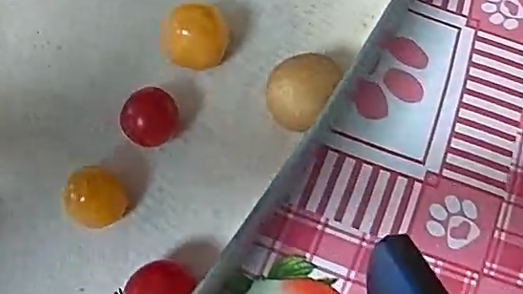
the shiny red cherry tomato seen at x=150, y=116 aperture needed: 20 mm
estimated width of the tan round fruit seen at x=298, y=87: 21 mm
the pink strawberry-print cloth observed depth: 193 mm
the shiny red cherry tomato seen at x=150, y=116 depth (from camera): 197 mm
